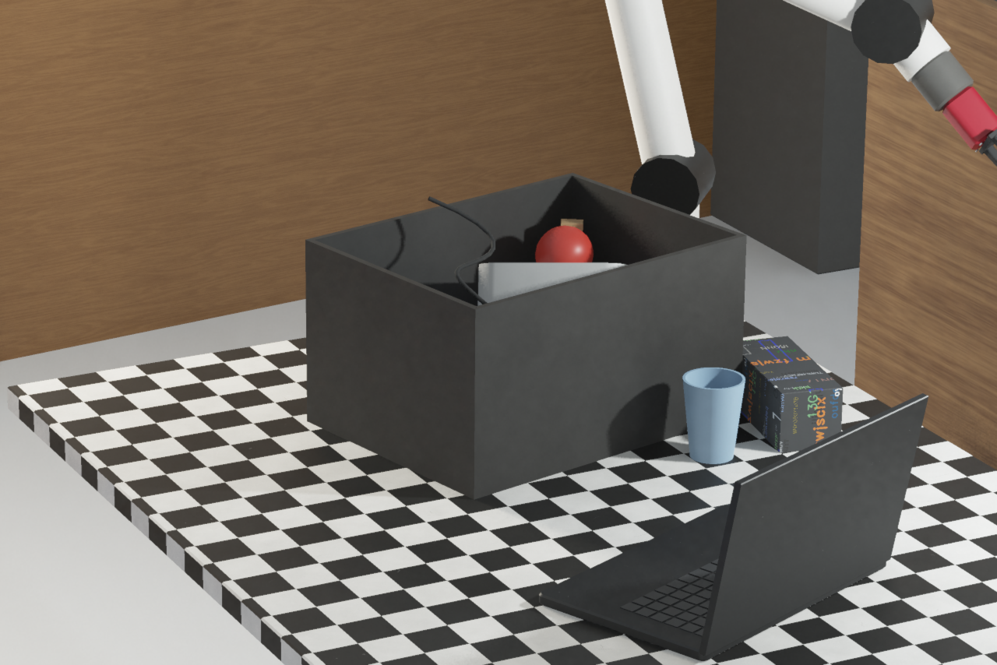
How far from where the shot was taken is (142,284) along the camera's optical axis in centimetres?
698.9

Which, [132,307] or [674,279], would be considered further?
[132,307]

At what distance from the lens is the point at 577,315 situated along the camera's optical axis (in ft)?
13.53

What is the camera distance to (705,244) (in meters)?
4.23

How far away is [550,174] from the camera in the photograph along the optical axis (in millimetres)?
7443

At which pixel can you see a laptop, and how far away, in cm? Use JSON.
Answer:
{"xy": [767, 548], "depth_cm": 371.1}

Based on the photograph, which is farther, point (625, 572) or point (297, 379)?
point (297, 379)

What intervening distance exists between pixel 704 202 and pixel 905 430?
152.18 inches

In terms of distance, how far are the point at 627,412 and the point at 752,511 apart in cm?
57.7

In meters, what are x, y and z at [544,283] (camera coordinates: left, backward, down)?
(-0.052, -4.245, -0.055)

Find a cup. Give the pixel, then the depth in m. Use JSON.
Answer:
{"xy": [713, 413], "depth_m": 4.172}

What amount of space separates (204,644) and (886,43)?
1.74 meters

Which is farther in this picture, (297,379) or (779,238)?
(779,238)

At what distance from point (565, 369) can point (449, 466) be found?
16.6 centimetres

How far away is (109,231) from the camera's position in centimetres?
691.5

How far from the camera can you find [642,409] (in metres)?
4.23

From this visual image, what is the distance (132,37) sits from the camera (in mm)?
6822

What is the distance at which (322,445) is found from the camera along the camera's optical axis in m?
4.24

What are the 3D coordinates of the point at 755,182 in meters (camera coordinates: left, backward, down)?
(-0.515, -7.517, -0.300)
